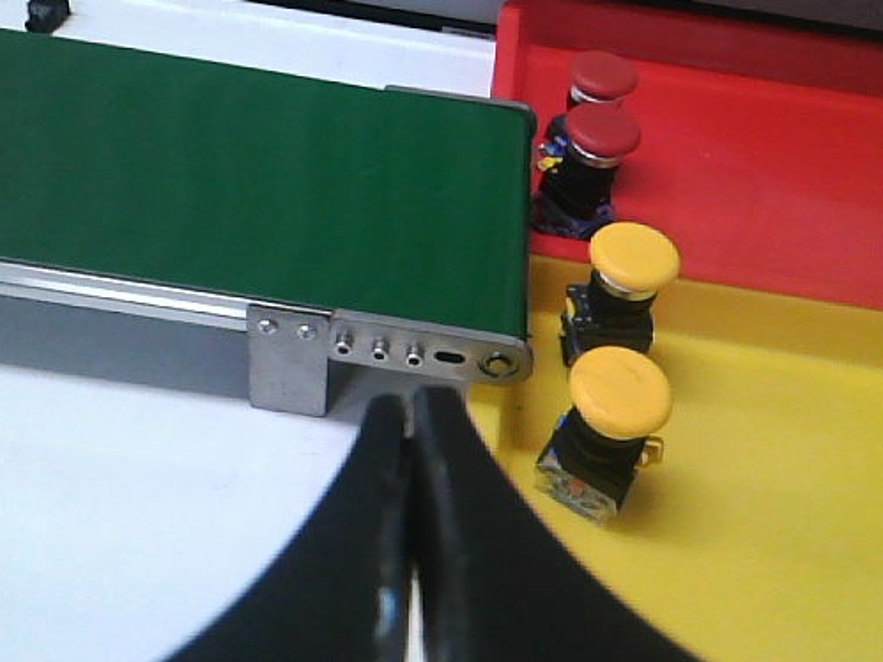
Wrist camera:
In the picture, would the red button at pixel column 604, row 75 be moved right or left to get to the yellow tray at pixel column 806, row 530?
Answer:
right
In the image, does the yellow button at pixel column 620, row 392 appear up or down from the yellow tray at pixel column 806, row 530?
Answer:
up
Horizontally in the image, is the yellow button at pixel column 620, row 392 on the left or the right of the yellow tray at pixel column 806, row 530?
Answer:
left
